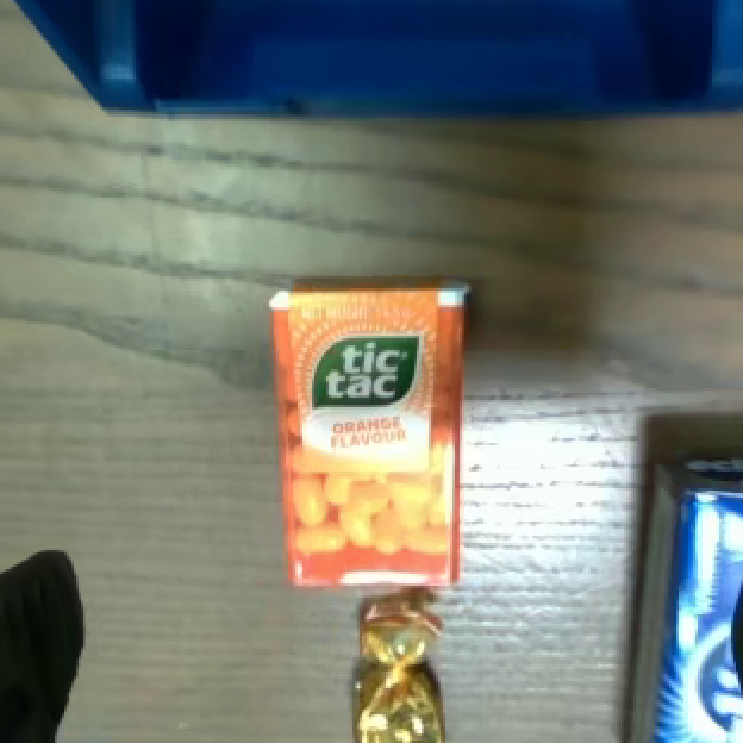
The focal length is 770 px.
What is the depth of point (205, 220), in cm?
16.2
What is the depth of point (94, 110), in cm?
15.8
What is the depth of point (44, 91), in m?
0.16
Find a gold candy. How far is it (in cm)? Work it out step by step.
Position in the image: (401, 691)
Edges: (356, 669), (434, 669)
Apparent size = 434 - 356 = 78 px
True size ~ 1.8 cm
Distance = focal length * true size / apparent size = 770 * 1.8 / 78 = 17.8 cm
